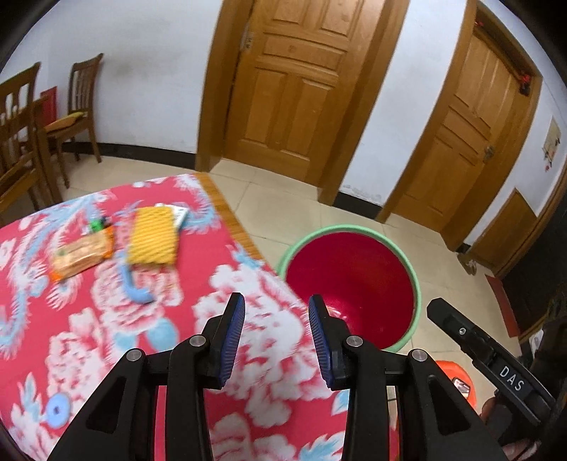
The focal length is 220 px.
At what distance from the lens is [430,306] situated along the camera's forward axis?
0.14m

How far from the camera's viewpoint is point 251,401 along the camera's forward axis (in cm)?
15.9

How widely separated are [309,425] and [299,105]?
154.4cm

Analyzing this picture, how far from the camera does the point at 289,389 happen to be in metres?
0.17

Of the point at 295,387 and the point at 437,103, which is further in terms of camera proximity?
the point at 437,103

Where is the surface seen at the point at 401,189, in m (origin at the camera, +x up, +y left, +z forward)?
(0.365, -0.839, 1.301)

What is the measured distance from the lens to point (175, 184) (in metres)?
0.35

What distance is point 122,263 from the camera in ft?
0.66

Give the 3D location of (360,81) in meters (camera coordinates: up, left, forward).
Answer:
(0.992, -0.503, 1.004)

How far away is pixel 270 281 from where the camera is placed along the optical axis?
257mm

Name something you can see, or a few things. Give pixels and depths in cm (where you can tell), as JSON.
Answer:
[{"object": "orange snack wrapper", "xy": [81, 254]}, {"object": "yellow packet", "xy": [153, 236], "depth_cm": 22.1}, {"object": "red floral tablecloth", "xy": [88, 337]}, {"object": "white-teal box", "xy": [179, 215], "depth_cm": 27.5}]

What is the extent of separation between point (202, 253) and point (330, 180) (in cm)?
123.8

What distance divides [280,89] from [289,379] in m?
1.53

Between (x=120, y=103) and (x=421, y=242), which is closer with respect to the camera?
(x=120, y=103)

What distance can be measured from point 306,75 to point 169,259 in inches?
56.34

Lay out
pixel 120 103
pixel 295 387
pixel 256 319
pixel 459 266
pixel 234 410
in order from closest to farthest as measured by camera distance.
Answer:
1. pixel 234 410
2. pixel 295 387
3. pixel 256 319
4. pixel 120 103
5. pixel 459 266

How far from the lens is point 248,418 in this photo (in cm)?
14.7

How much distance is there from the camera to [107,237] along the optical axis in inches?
8.65
